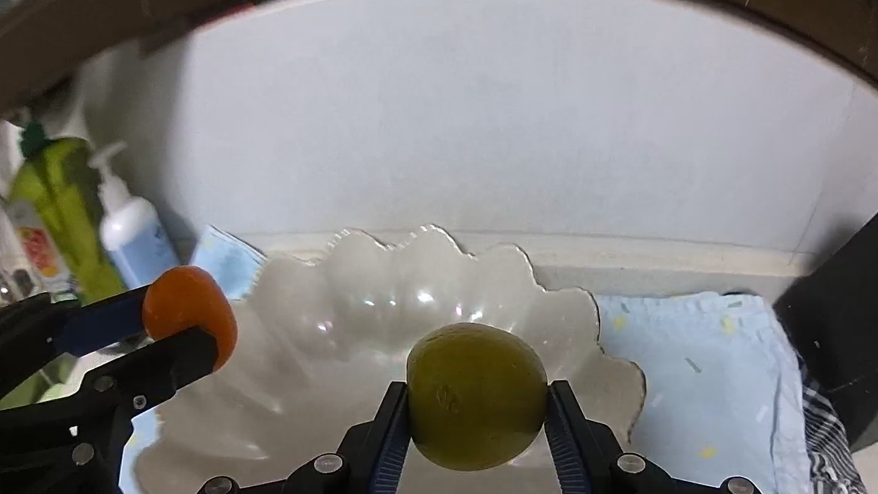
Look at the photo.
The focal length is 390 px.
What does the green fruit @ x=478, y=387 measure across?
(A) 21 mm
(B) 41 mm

B

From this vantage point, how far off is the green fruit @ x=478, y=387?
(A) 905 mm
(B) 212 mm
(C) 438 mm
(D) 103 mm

D

